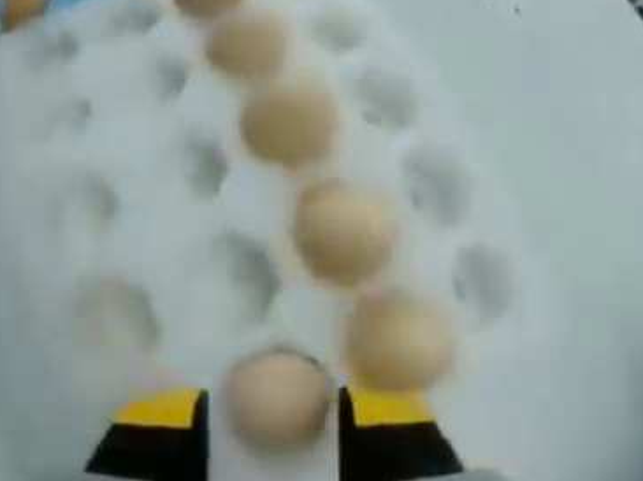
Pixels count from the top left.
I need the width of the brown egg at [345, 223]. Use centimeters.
Just about 4.0 cm.
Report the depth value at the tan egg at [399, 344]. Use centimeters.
Approximately 12.7 cm.
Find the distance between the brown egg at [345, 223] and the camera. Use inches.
5.4 in from the camera.
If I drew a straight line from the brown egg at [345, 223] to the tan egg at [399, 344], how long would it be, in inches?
I'd say 2.0 in.
